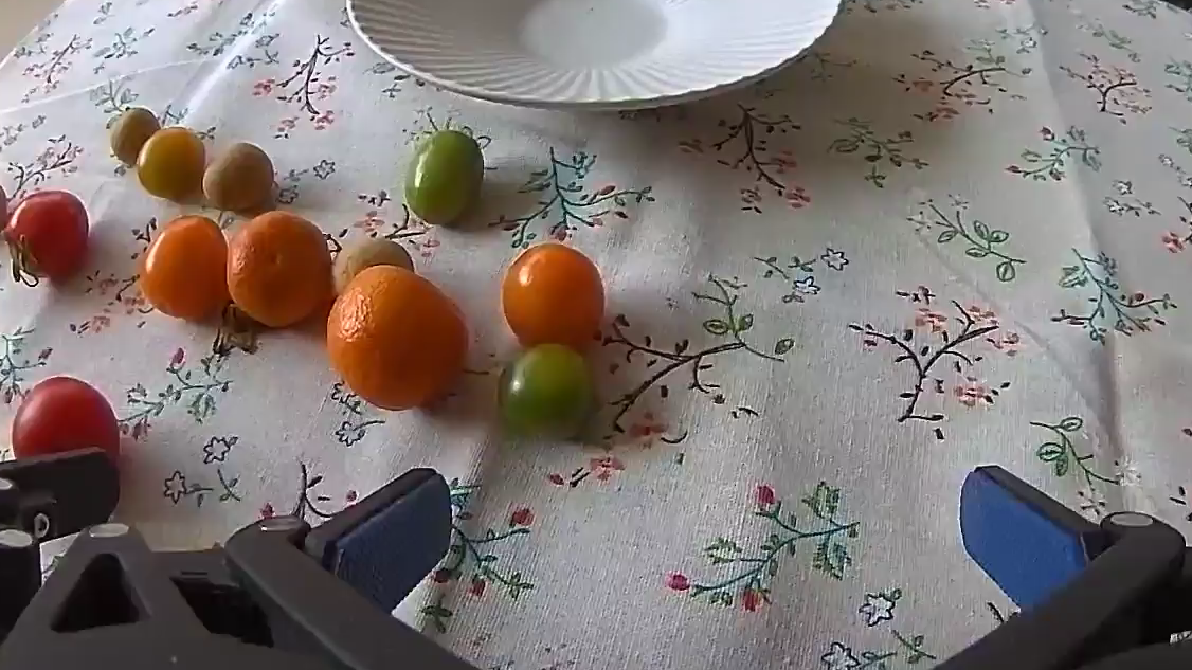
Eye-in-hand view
Measured in real life, the narrower of the large orange at pixel column 396, row 332 and the green tomato at pixel column 543, row 385 is the green tomato.
The large orange at pixel column 396, row 332 reaches the green tomato at pixel column 543, row 385 after moving, by the camera's directions, 4 cm right, 1 cm down and 1 cm forward.
